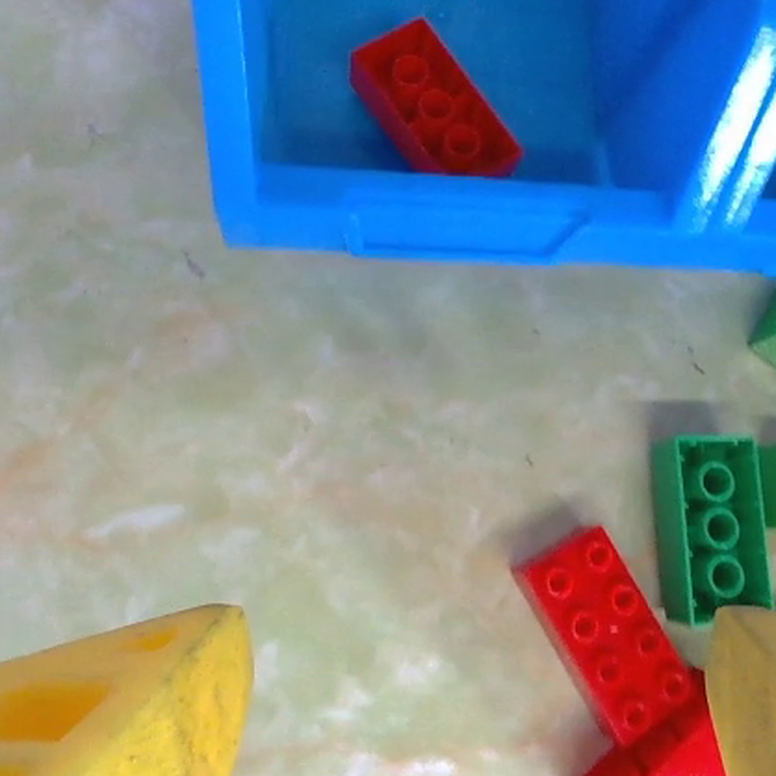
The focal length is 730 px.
Q1. Estimate from the photo: is the square green lego at pixel (706, 491) more than 33cm from the gripper's fingertips in a straight line?
A1. no

Q2. Horizontally, is the red lego at pixel (439, 119) on the left of the gripper?
A2. yes

Q3. Which way, up or down in the image, would the square green lego at pixel (706, 491) have to slide to end up at the red lego at pixel (439, 119)?
A3. up

